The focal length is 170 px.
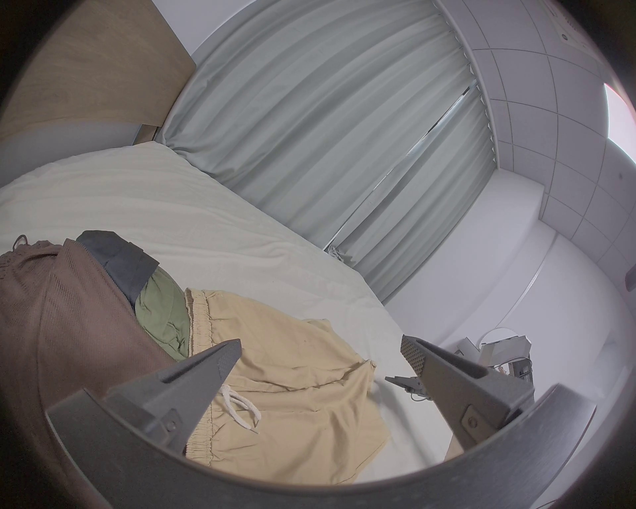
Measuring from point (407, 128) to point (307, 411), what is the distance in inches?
65.89

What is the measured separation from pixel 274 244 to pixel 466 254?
2.305 metres

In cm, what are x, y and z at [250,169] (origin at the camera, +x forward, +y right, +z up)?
(96.6, -42.0, 53.1)

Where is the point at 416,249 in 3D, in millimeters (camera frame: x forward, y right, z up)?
(1797, 1129, 58)

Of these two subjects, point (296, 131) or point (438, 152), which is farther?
point (438, 152)

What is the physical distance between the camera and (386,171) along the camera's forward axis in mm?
1224

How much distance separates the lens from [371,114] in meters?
0.940

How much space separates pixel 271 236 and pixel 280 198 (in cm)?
40.1

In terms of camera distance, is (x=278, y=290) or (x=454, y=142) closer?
(x=278, y=290)

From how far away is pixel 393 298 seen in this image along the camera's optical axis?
85.67 inches

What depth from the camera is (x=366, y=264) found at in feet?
5.859

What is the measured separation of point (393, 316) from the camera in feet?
6.923

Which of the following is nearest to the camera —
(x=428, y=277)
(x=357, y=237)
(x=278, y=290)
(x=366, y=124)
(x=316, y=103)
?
(x=278, y=290)

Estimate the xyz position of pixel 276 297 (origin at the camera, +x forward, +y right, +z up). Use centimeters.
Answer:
(48.0, -12.0, -12.4)

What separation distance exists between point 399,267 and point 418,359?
6.572 feet

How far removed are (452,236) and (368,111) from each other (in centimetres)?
188.7

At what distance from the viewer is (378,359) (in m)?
0.579

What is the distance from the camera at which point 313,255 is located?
3.685ft

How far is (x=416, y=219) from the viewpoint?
5.167 feet

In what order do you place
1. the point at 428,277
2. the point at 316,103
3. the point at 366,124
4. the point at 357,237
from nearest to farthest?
the point at 316,103
the point at 366,124
the point at 357,237
the point at 428,277

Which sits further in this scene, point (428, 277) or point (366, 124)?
point (428, 277)

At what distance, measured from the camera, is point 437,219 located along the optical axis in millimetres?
1662

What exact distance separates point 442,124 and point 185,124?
1.968 meters
